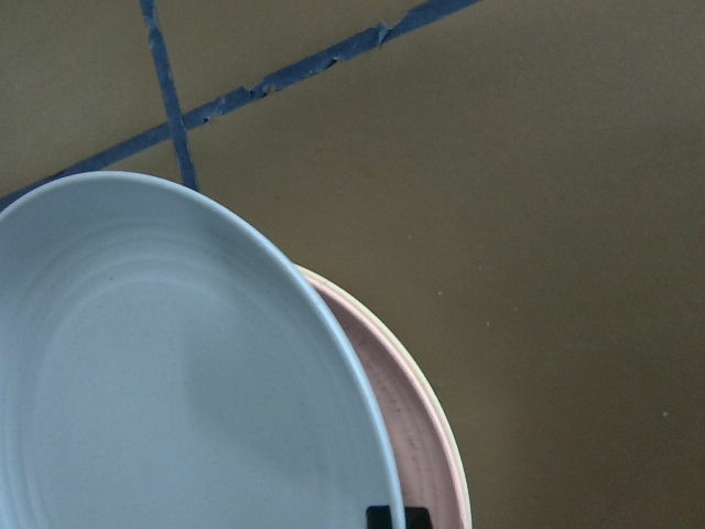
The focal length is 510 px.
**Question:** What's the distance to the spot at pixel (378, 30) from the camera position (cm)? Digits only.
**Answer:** 23.9

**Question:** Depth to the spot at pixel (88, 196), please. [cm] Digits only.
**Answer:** 17.7

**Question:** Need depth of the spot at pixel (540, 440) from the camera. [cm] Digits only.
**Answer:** 21.4

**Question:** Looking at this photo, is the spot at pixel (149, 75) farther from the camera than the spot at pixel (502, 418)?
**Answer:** yep

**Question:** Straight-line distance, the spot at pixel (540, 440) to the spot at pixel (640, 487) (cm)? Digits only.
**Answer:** 4.0

